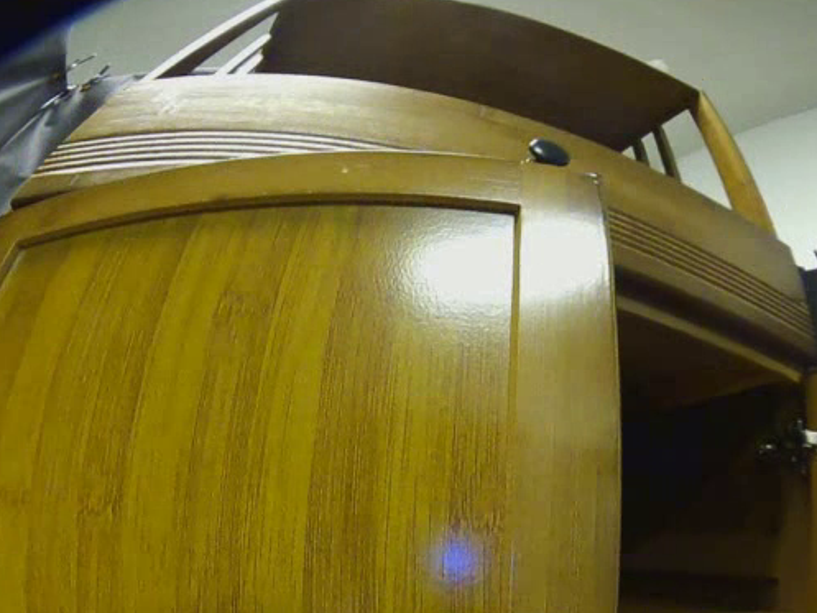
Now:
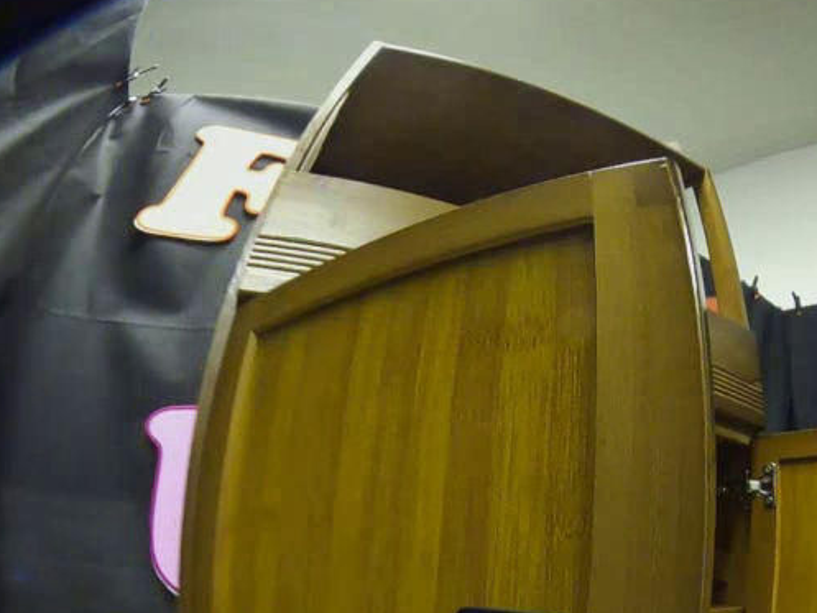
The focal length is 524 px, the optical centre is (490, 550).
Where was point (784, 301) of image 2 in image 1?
[806, 260]
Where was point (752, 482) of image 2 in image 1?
[809, 434]
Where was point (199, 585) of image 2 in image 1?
out of view
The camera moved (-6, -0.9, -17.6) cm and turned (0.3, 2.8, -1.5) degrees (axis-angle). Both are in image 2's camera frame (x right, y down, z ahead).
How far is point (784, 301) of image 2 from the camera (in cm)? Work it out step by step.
Same point in image 1: (806, 260)
Lens distortion: too large to triangulate
Depth ≈ 132.4 cm
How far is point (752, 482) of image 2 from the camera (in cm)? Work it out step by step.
Same point in image 1: (809, 434)
Lens distortion: too large to triangulate
Depth ≈ 52.1 cm
